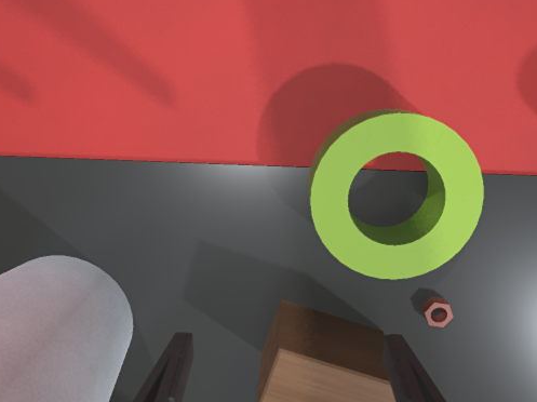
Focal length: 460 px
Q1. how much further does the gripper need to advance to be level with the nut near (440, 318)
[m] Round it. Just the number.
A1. 0.06

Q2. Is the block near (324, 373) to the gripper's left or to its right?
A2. right

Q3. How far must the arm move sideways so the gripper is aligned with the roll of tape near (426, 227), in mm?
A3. 48 to the right

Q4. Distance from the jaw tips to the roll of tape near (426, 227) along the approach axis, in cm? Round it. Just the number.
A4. 5

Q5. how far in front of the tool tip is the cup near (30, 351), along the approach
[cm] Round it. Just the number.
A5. 1

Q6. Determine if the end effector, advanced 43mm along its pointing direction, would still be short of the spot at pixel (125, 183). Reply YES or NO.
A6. YES

